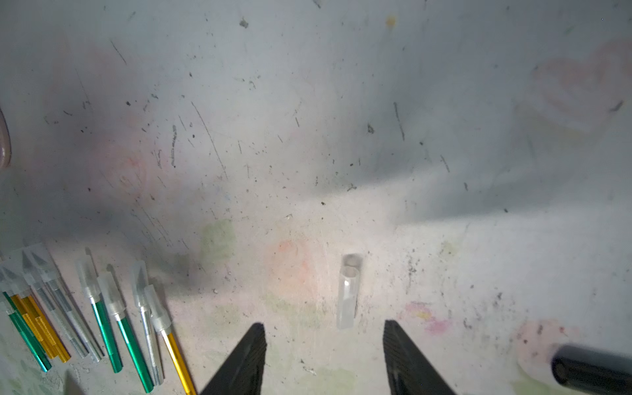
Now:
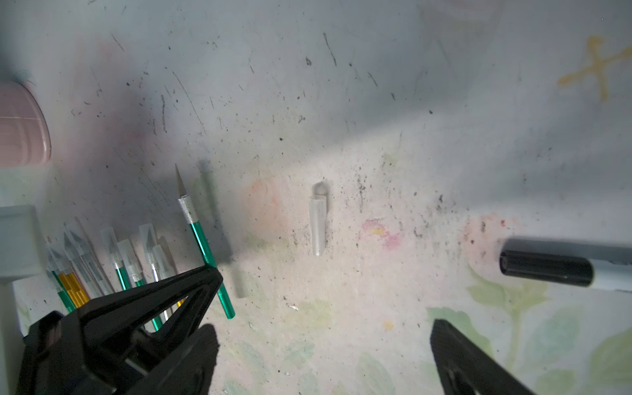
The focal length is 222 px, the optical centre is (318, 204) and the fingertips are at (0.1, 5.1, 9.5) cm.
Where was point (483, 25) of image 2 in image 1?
[583, 136]
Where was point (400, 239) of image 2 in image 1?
[446, 326]
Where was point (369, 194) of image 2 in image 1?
[419, 278]
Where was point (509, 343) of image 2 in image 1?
out of view
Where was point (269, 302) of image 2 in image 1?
[283, 362]
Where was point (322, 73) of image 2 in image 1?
[385, 145]
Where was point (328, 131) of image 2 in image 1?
[382, 206]
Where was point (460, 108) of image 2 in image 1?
[540, 213]
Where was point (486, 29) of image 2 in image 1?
[586, 141]
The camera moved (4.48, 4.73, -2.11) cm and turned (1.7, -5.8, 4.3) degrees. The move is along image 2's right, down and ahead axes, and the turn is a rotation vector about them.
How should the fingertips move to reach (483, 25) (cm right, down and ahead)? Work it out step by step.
Match in image 1: (583, 136)
Lens distortion: small
With the camera's turn undone = (583, 136) rotated by (-1.7, 5.8, -4.3) degrees = (635, 111)
Parallax in x = 635 − 483 = 152 px
Pixels from centre = 635 − 318 = 317 px
Depth = (focal length × move right − pixels from centre × move ahead) / parallax = (222 × 4.48 − 317 × (-2.11)) / 152 = (994.56 − (-668.87)) / 152 = 1663.43 / 152 = 10.9 cm
Right of the camera ≈ 8.1 cm
Down from the camera ≈ -8.2 cm
From the fingertips = (right, down, depth) − fingertips = (8.1, -8.2, 10.9) − (0.1, 5.1, 9.5) = (8.0, -13.3, 1.4) cm
Between the fingers? no
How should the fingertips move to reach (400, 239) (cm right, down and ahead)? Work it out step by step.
Match in image 1: (446, 326)
Lens distortion: small
With the camera's turn undone = (446, 326) rotated by (-1.7, 5.8, -4.3) degrees = (491, 332)
Parallax in y = 332 − 239 = 93 px
Pixels from centre = 332 − 204 = 128 px
Depth = (focal length × move down − pixels from centre × move ahead) / parallax = (222 × 4.73 − 128 × (-2.11)) / 93 = (1050.06 − (-270.08)) / 93 = 1320.14 / 93 = 14.2 cm
Right of the camera = (x − centre x) × depth / focal length = (400 − 318) × 14.2 / 222 = 5.2 cm
Down from the camera = (y − centre y) × depth / focal length = (239 − 204) × 14.2 / 222 = 2.2 cm
From the fingertips = (right, down, depth) − fingertips = (5.2, 2.2, 14.2) − (0.1, 5.1, 9.5) = (5.1, -2.9, 4.7) cm
Between the fingers? no
